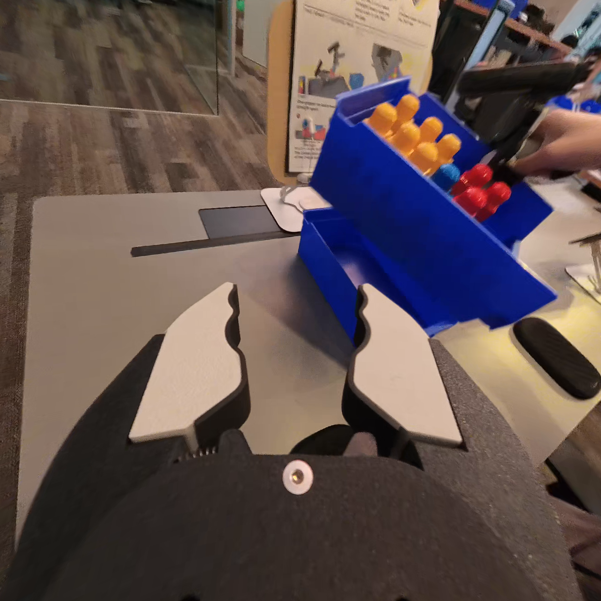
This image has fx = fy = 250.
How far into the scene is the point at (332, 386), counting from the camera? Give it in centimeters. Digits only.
40.0
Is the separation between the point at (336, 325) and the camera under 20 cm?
No.
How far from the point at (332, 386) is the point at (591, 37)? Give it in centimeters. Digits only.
833.3
